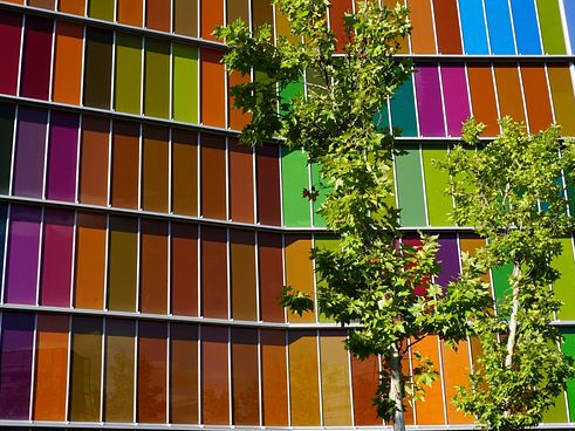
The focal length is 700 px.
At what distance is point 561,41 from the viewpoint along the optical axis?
36.8 m

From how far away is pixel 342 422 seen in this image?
1180 inches

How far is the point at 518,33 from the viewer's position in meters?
36.6

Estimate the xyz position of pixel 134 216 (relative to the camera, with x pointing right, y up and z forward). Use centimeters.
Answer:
(-658, -2, 2931)

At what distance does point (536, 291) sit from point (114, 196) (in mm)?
17888

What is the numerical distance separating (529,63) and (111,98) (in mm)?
20481

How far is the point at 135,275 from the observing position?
28707mm

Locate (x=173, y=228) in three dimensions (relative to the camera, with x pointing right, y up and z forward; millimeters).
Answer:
(-4986, -588, 30099)

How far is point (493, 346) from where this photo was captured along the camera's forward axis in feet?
56.8

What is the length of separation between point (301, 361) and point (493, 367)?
14.7 m

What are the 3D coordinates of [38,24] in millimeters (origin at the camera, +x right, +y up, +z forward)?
(-10904, 8378, 29742)

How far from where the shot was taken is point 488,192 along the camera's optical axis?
18995 mm

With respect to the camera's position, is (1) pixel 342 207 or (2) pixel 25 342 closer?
(1) pixel 342 207

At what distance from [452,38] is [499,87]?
334 centimetres

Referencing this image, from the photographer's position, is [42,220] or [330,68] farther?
[42,220]

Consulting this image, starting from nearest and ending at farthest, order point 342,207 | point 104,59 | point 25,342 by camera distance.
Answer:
point 342,207 < point 25,342 < point 104,59

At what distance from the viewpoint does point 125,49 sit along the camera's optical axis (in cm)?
3141

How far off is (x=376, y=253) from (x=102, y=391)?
775 inches

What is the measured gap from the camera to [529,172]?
18478 mm

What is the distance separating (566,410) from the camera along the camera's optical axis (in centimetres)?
3093

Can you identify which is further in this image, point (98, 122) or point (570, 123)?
point (570, 123)

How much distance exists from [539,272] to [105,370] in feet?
55.1

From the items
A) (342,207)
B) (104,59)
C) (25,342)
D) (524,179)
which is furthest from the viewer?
(104,59)
